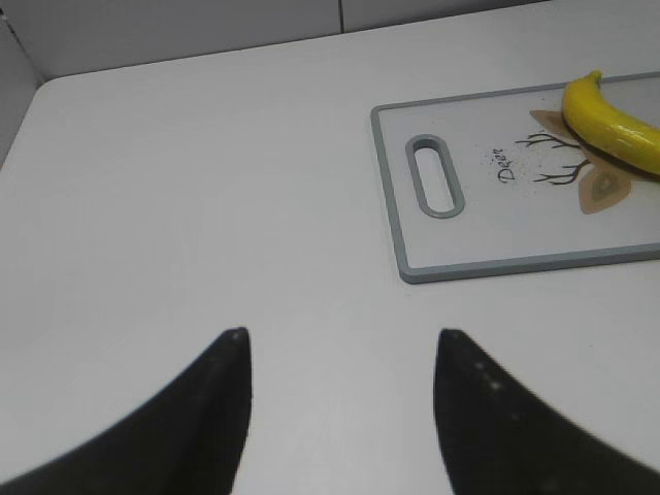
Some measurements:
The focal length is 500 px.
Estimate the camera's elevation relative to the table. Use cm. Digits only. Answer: 34.0
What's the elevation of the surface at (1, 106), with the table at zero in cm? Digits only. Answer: 3.0
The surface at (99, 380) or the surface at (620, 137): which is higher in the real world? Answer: surface at (620, 137)
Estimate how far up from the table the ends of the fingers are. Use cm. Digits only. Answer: 22.7
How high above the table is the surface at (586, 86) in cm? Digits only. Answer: 3.4
